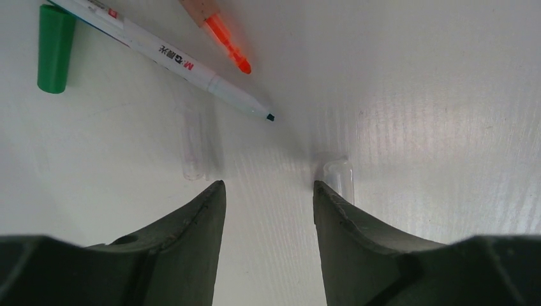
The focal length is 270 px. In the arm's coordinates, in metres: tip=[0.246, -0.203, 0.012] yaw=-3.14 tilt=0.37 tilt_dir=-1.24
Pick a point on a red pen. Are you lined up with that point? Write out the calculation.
Red pen: pixel (215, 25)
Spot straight below the gripper: (270, 181)
Offset right in the image ≈ -0.021 m
Offset up in the image ≈ 0.080 m
Image right, in the arm's axes = (cos(yaw), sin(yaw)) = (cos(-3.14), sin(-3.14)) = (-1.000, -0.002)
Image up, in the arm's axes = (-sin(yaw), cos(yaw)) = (0.002, -1.000)
Move = offset right × image right + offset up × image up = -0.021 × (-1.000, -0.002) + 0.080 × (0.002, -1.000) = (0.021, -0.080) m
New position = tip + move = (0.246, -0.203) + (0.021, -0.080) = (0.267, -0.283) m
Distance to move = √(0.021² + (-0.080)²) = 0.083 m
Lined up (within 0.02 m)? 0.083 ≥ 0.02, so no
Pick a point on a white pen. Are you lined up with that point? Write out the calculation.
White pen: pixel (87, 14)
Spot straight below the gripper: (270, 181)
Offset right in the image ≈ -0.074 m
Offset up in the image ≈ 0.084 m
Image right, in the arm's axes = (cos(yaw), sin(yaw)) = (cos(-3.14), sin(-3.14)) = (-1.000, -0.002)
Image up, in the arm's axes = (-sin(yaw), cos(yaw)) = (0.002, -1.000)
Move = offset right × image right + offset up × image up = -0.074 × (-1.000, -0.002) + 0.084 × (0.002, -1.000) = (0.074, -0.084) m
New position = tip + move = (0.246, -0.203) + (0.074, -0.084) = (0.320, -0.287) m
Distance to move = √(0.074² + (-0.084)²) = 0.112 m
Lined up (within 0.02 m)? 0.112 ≥ 0.02, so no
